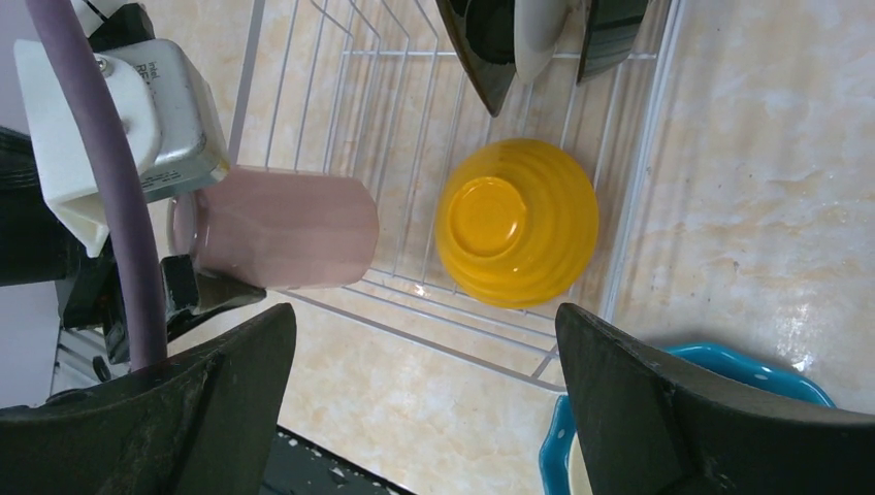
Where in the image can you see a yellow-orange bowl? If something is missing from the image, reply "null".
(516, 222)
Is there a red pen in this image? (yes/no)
No.
